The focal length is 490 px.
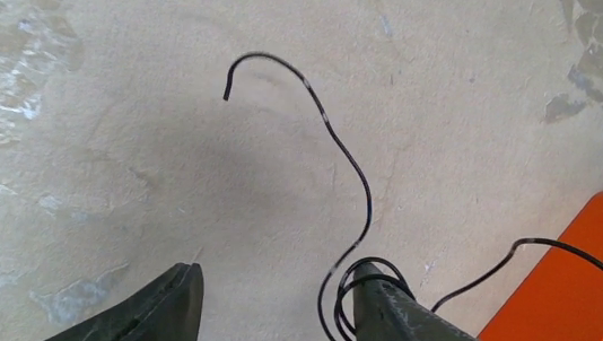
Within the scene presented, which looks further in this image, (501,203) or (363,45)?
(501,203)

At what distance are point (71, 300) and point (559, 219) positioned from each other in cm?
23.9

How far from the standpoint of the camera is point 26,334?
153mm

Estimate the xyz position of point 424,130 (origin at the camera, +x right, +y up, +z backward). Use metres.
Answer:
(0.055, 0.018, -0.220)

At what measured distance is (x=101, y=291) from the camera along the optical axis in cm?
16.3

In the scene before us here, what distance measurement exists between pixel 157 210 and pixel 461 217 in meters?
0.140

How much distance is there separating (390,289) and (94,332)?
66mm

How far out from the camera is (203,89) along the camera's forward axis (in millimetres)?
177

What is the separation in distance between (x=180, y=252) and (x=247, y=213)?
29 millimetres

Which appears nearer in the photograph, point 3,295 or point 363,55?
point 3,295

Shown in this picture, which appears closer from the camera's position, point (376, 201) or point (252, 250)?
point (252, 250)

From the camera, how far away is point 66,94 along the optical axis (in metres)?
0.158

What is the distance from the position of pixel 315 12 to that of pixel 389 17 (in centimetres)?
3.5

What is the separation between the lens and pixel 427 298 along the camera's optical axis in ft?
0.730

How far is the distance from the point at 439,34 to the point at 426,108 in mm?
35

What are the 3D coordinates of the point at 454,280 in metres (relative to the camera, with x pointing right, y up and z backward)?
(0.073, -0.053, -0.229)

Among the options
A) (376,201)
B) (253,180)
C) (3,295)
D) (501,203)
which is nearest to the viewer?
(3,295)

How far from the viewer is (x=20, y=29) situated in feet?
0.500

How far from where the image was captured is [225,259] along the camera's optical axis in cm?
18.1

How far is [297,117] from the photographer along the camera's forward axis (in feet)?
0.635

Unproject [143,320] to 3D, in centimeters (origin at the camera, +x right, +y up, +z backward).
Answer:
(-3.1, -2.9, -9.4)

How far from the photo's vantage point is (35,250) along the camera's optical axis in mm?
154

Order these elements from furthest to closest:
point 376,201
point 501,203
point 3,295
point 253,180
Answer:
point 501,203
point 376,201
point 253,180
point 3,295
